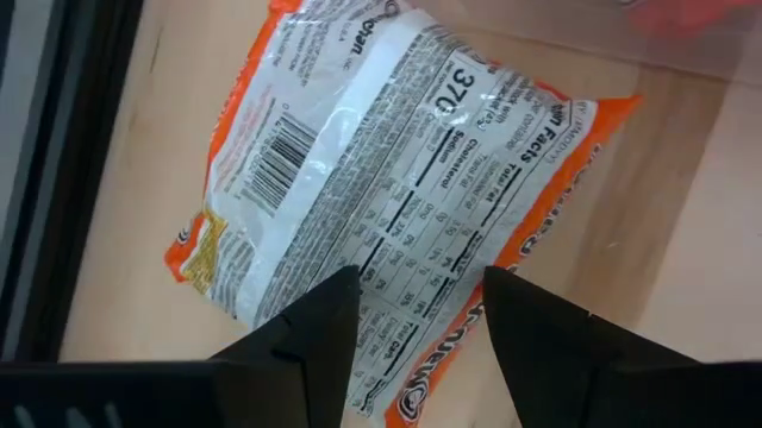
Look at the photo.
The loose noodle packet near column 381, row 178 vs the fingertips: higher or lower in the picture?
higher
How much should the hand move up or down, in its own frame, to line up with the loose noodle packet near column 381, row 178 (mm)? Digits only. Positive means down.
-29
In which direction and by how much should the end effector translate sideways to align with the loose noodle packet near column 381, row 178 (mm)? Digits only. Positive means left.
11
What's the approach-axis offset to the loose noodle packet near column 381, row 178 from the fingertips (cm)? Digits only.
0.7
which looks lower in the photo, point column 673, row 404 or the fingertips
point column 673, row 404
